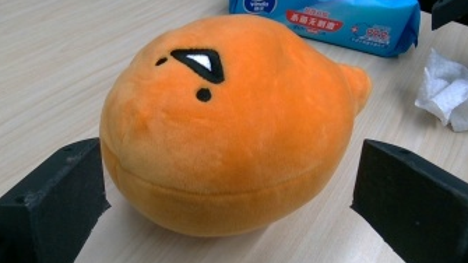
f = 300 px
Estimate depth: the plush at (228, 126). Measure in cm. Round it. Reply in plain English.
Seen from the camera, the plush at (228, 126) lies at a depth of 12 cm.
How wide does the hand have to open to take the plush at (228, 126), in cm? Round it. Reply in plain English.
The plush at (228, 126) has a width of 11 cm.
